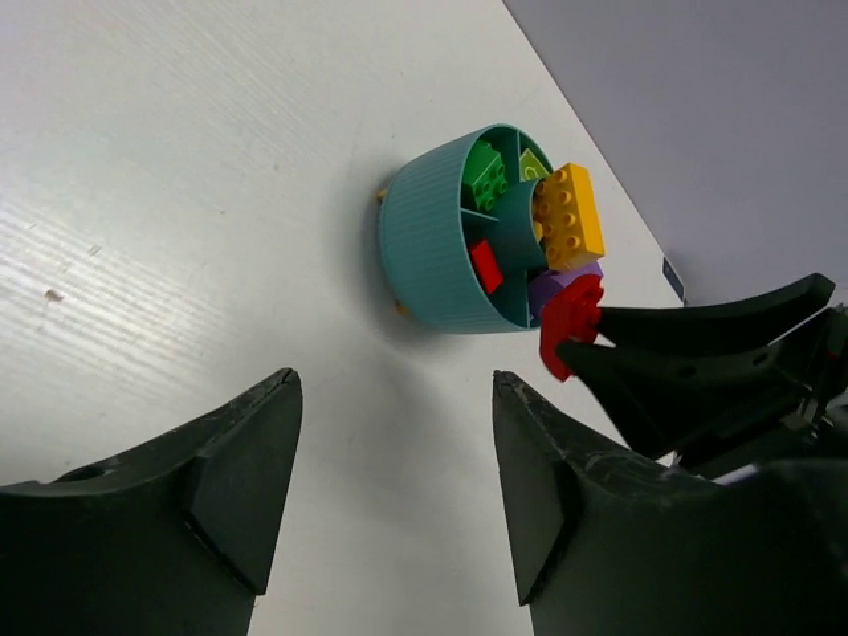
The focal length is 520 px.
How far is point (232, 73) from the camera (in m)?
0.321
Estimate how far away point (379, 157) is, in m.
0.409
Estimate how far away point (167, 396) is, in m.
0.278
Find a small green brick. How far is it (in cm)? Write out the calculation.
Pixel: (484, 175)
Edges: (463, 176), (504, 176)
Size in the image = 504 - 463 = 41 px
Actual size ~ 2.8 cm
Distance from the camera = focal length * actual size / size in the image = 520 * 2.8 / 41 = 35.5 cm
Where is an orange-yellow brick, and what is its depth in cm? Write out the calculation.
Pixel: (563, 202)
Edges: (540, 223), (596, 211)
Size in the image = sqrt((596 - 540)**2 + (223 - 211)**2) = 57 px
Actual size ~ 3.6 cm
Distance from the camera = focal length * actual size / size in the image = 520 * 3.6 / 57 = 32.8 cm
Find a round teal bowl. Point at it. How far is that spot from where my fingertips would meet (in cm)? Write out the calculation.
Where the fingertips would meet: at (395, 381), depth ~ 14.9 cm
Round teal bowl: at (428, 232), depth ~ 33.4 cm
Forward = object depth - fingertip depth = 33.4 - 14.9 = 18.5 cm
Right of the fingertips ~ 1.5 cm
Down from the fingertips ~ -7.5 cm
Straight-line distance = sqrt(forward**2 + right**2 + down**2) = sqrt(18.5**2 + 1.5**2 + (-7.5)**2) = 20.0 cm
